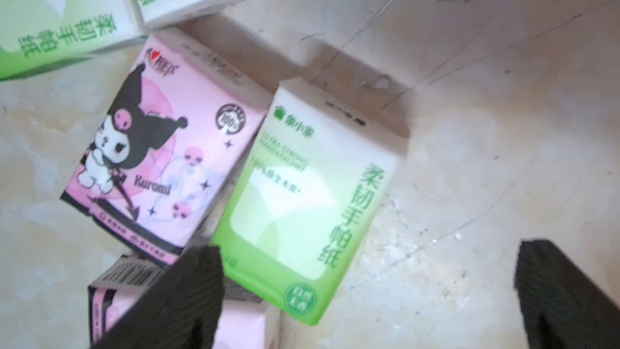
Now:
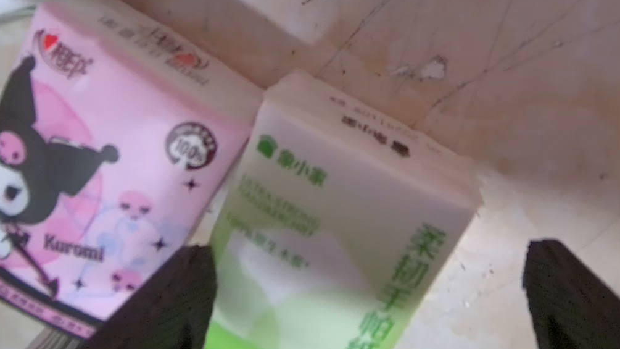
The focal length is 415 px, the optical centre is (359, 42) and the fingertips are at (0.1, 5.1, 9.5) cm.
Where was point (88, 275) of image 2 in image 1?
[158, 205]
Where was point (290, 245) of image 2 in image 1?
[289, 177]
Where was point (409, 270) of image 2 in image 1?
[362, 196]
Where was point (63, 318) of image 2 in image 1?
[138, 237]
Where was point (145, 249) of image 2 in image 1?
[196, 188]
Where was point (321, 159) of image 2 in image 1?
[311, 121]
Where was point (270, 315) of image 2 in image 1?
[273, 228]
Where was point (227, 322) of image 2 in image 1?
[244, 233]
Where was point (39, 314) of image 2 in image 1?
[122, 234]
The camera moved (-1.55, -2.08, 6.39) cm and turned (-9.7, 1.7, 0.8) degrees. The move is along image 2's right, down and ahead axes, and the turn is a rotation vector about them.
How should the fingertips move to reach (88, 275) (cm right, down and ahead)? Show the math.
In image 1: (158, 205)
Lens distortion: small
Without the rotation = (158, 205) rotated by (9.7, -1.7, -0.8) degrees = (155, 133)
Shift in y = 133 - 275 = -142 px
Pixels from centre = 133 - 42 = 91 px
Depth = (focal length · move down - pixels from centre · move ahead) / shift = (415 · (-2.08) - 91 · 6.39) / (-142) = (-863.2 - 581.49) / (-142) = -1444.69 / (-142) = 10.2 cm
Right of the camera ≈ -6.7 cm
Down from the camera ≈ 5.4 cm
From the fingertips = (right, down, depth) - fingertips = (-6.7, 5.4, 10.2) - (0.1, 5.1, 9.5) = (-6.8, 0.3, 0.7) cm
If I closed now, would that point be between the fingertips? no
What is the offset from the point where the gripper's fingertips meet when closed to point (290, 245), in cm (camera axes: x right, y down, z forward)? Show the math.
In image 1: (289, 177)
Lens distortion: small
Without the rotation = (289, 177) rotated by (9.7, -1.7, -0.8) degrees = (281, 104)
Shift in y = 104 - 245 = -141 px
Pixels from centre = 104 - 42 = 62 px
Depth = (focal length · move down - pixels from centre · move ahead) / shift = (415 · (-2.08) - 62 · 6.39) / (-141) = (-863.2 - 396.18) / (-141) = -1259.38 / (-141) = 8.9 cm
Right of the camera ≈ -1.5 cm
Down from the camera ≈ 4.1 cm
From the fingertips = (right, down, depth) - fingertips = (-1.5, 4.1, 8.9) - (0.1, 5.1, 9.5) = (-1.6, -1.0, -0.6) cm
If I closed now, would that point be between the fingertips? maybe
